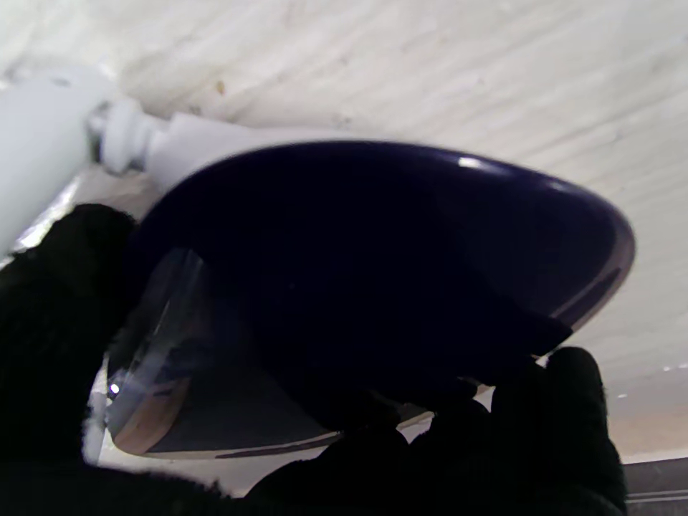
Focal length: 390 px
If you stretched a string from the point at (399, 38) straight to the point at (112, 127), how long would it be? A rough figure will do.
Best guess: 0.05m.
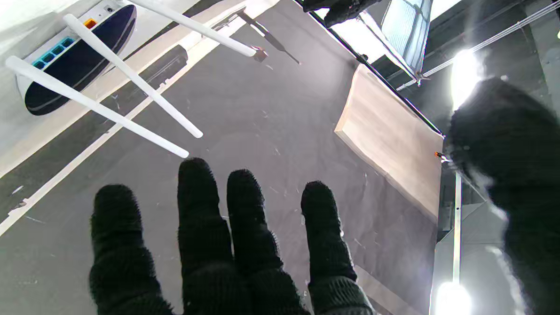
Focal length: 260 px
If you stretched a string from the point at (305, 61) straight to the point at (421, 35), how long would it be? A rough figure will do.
Best guess: 1.57m.
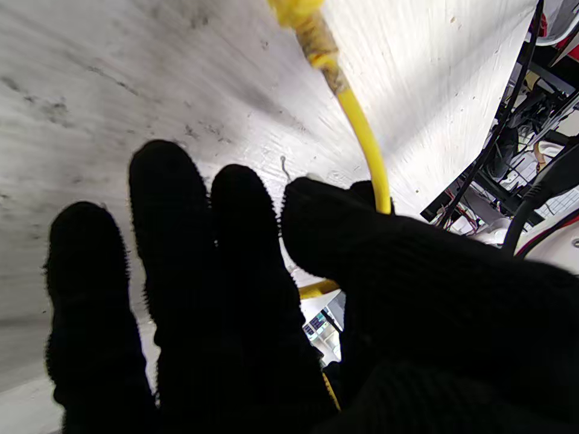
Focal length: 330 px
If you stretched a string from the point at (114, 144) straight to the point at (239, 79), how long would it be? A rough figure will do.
Best guess: 0.05m.
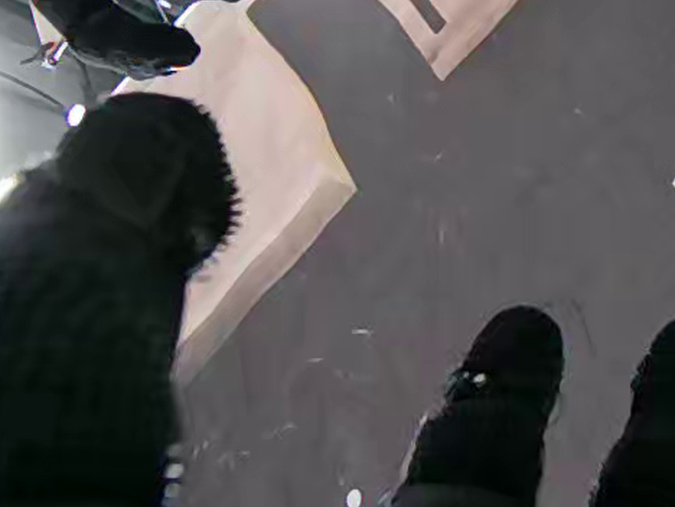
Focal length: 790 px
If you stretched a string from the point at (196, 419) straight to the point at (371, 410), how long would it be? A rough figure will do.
Best guess: 0.26m.
